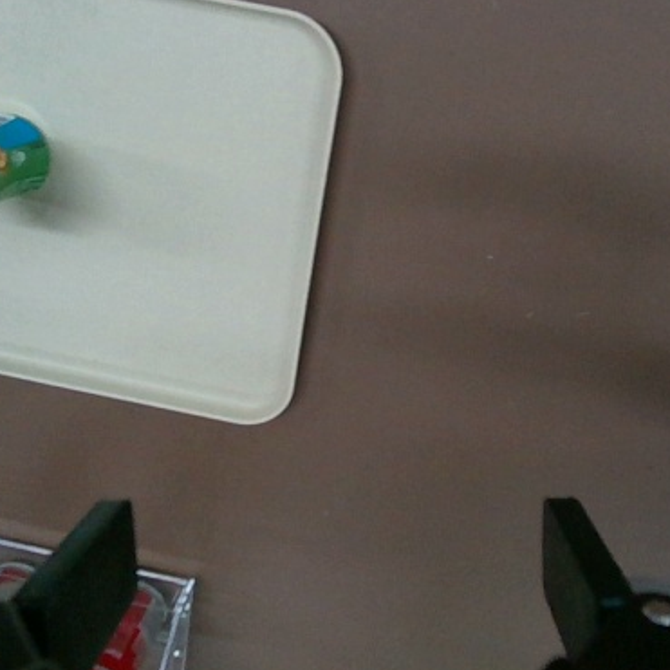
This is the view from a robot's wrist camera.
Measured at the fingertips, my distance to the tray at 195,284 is 318 mm.
